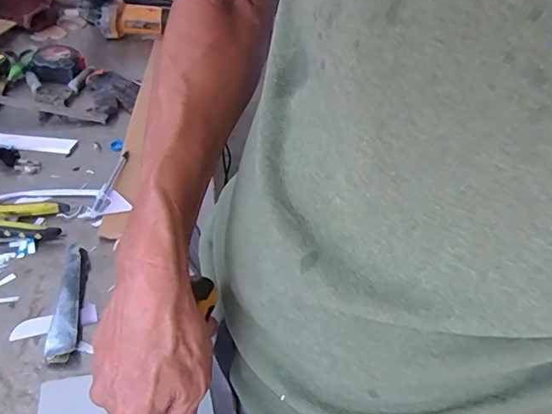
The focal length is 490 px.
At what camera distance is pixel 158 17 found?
103.8 centimetres

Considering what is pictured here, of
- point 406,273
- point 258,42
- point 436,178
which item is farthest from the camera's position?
point 258,42

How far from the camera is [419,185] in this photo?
0.197 m

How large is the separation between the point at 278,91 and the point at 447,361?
6.62 inches

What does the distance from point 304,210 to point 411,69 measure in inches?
4.03

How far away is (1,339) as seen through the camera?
1.401ft

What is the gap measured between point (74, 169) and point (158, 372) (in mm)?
448

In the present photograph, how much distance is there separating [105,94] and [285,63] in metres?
0.606

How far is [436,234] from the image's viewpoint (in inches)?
7.93

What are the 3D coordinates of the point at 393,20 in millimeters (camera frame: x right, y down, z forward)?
(41, -66, 180)

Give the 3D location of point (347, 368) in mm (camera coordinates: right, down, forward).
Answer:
(36, 83, 255)

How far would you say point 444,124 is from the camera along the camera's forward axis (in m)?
0.179

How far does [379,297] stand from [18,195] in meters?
0.522

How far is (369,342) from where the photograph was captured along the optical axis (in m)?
0.245

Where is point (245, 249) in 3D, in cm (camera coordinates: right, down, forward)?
(-1.9, 2.6, 30.1)

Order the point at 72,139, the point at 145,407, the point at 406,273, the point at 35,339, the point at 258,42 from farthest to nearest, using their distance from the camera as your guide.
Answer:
the point at 72,139, the point at 35,339, the point at 258,42, the point at 145,407, the point at 406,273

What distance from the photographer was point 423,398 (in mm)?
250

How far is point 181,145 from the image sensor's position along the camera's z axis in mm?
321

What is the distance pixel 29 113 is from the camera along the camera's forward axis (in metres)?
0.757

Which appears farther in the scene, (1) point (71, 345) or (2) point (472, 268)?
(1) point (71, 345)

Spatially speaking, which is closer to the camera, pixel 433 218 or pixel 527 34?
pixel 527 34

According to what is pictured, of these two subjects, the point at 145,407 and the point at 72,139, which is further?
the point at 72,139
